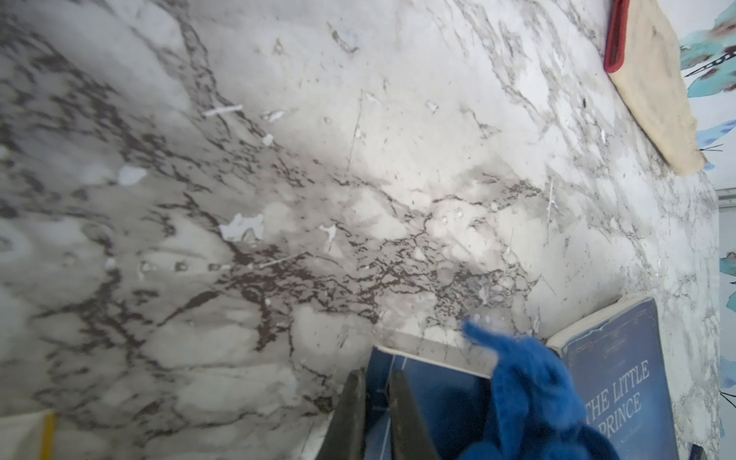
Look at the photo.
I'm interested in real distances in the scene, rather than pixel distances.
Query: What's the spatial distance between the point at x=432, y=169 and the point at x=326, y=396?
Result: about 9.9cm
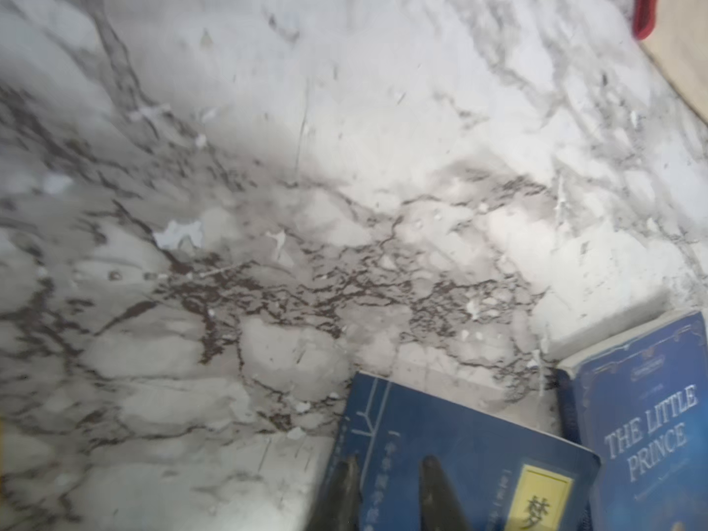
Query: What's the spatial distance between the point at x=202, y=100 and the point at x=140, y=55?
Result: about 1.8cm
